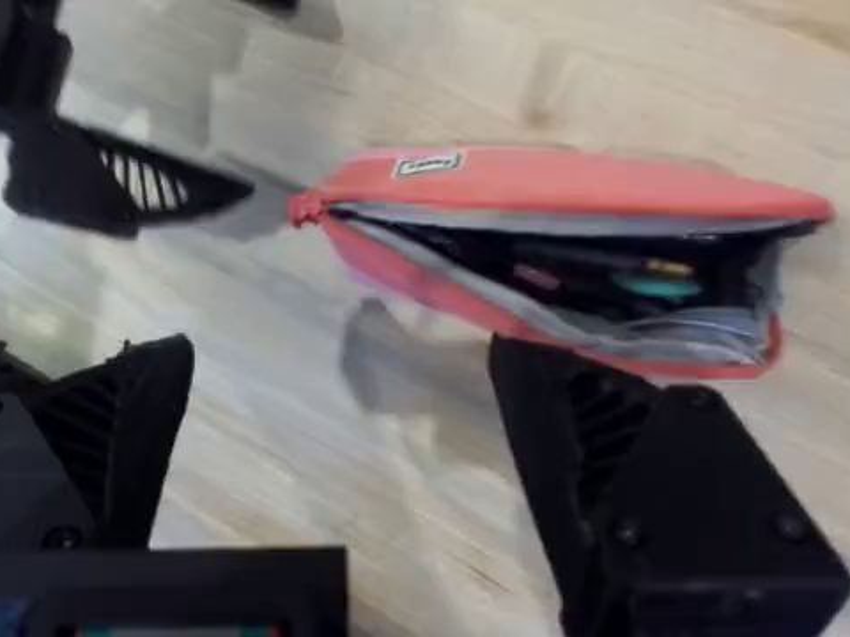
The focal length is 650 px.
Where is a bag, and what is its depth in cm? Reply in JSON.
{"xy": [599, 255], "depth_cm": 30.9}
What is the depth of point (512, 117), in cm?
36.0
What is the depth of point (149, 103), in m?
0.42
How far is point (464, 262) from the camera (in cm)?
30.8
